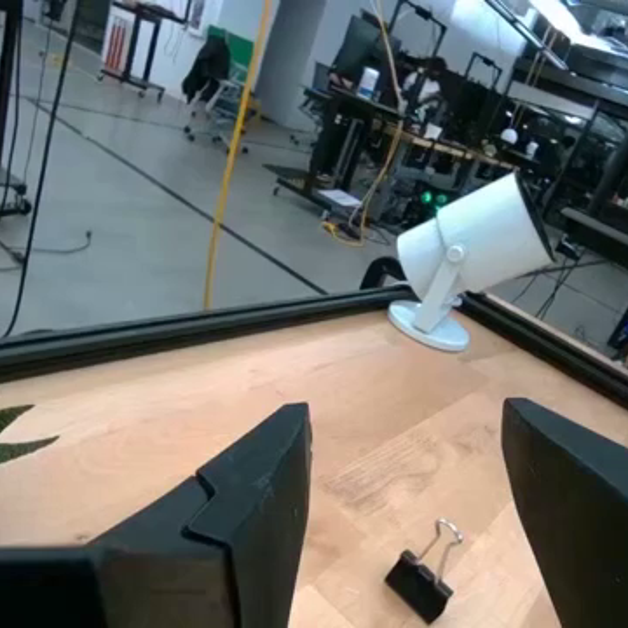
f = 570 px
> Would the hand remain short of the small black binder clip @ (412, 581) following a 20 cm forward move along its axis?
no
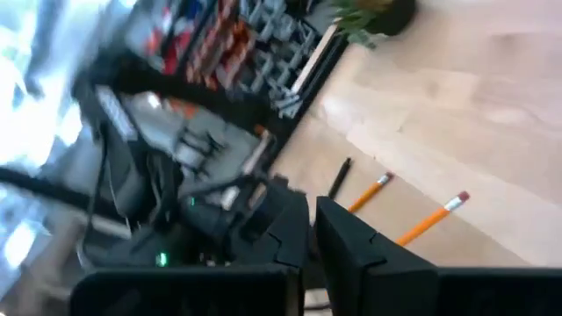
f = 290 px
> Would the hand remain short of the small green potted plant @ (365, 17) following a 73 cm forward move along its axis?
no
